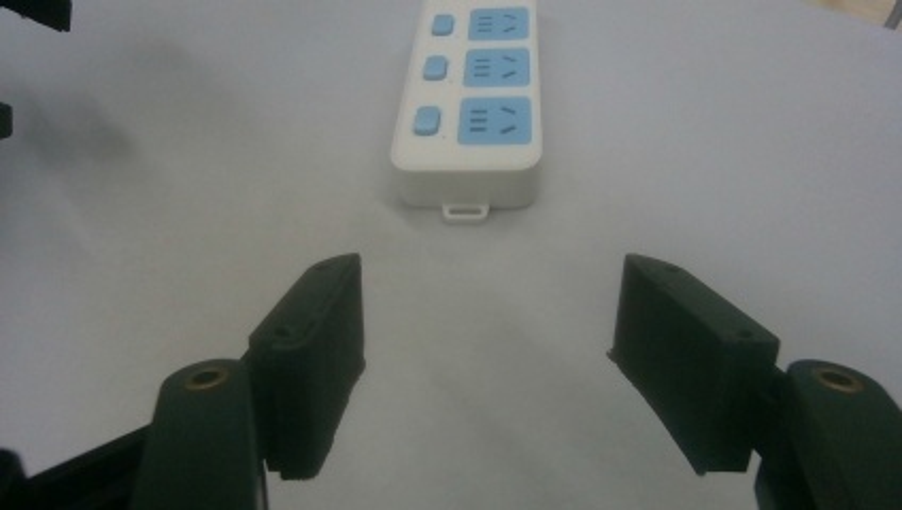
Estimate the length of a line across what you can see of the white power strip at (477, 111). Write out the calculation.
Physical size ≈ 6.9 cm
Endpoints: (401, 111), (539, 111)
Size in pixels = 539 - 401 = 138 px
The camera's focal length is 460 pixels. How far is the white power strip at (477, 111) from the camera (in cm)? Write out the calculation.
Depth = focal length * physical size / size in pixels = 460 * 6.9 / 138 = 23.0 cm
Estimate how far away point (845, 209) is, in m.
0.216
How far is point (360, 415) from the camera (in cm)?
18.2
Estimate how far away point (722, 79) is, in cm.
27.3
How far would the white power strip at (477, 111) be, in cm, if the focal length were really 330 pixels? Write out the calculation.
Depth = focal length * physical size / size in pixels = 330 * 6.9 / 138 = 16.5 cm
